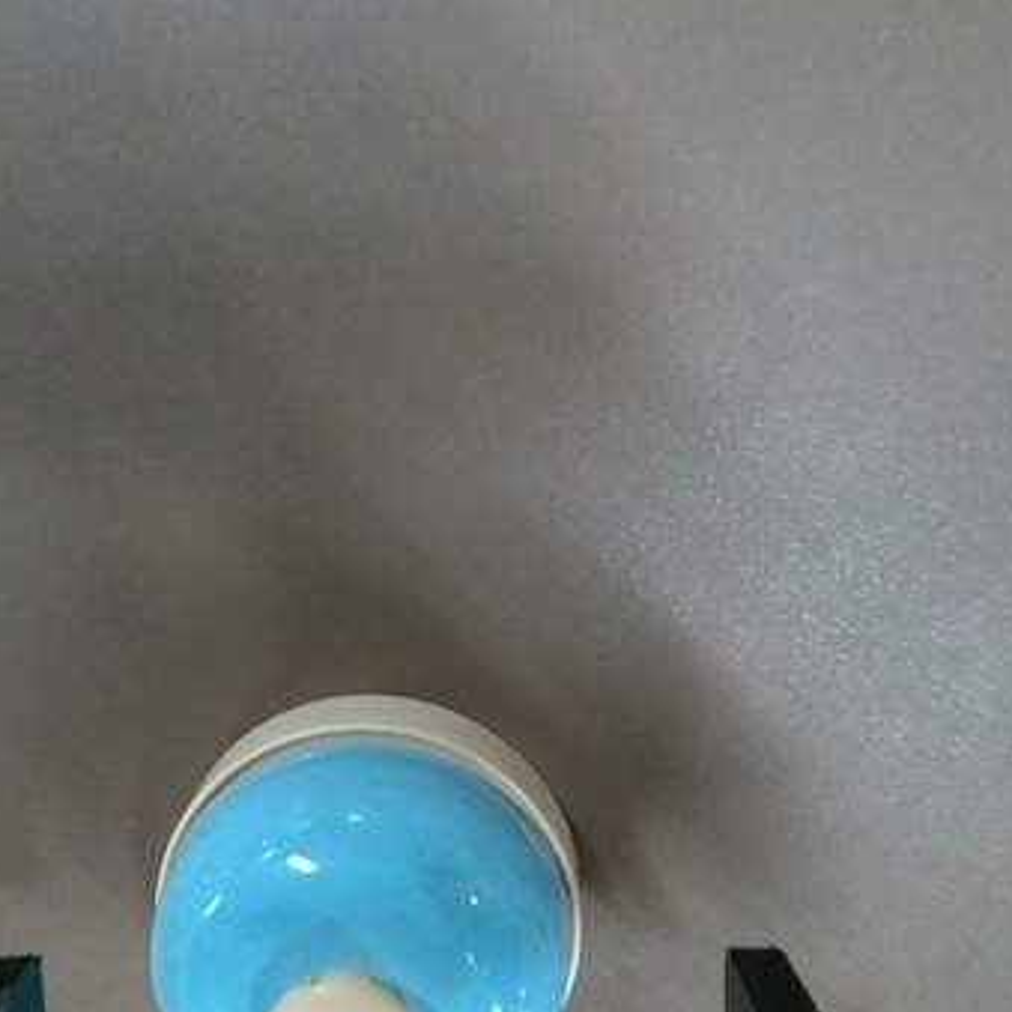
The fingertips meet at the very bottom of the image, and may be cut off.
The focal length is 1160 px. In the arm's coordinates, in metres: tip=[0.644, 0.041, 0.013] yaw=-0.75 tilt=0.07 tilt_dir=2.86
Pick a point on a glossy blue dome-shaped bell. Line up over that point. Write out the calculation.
Glossy blue dome-shaped bell: pixel (368, 950)
Spot straight below the gripper: (384, 971)
Offset right in the picture ≈ 0.001 m
Offset up in the picture ≈ 0.014 m
Picture right, in the arm's axes = (cos(yaw), sin(yaw)) = (cos(-0.75), sin(-0.75)) = (0.732, -0.682)
Picture up, in the arm's axes = (-sin(yaw), cos(yaw)) = (0.682, 0.732)
Move = offset right × picture right + offset up × picture up = 0.001 × (0.732, -0.682) + 0.014 × (0.682, 0.732) = (0.010, 0.010) m
New position = tip + move = (0.644, 0.041) + (0.010, 0.010) = (0.654, 0.051) m
Distance to move = √(0.010² + 0.010²) = 0.014 m
Lined up already (within 0.02 m)? 0.014 < 0.02, so yes
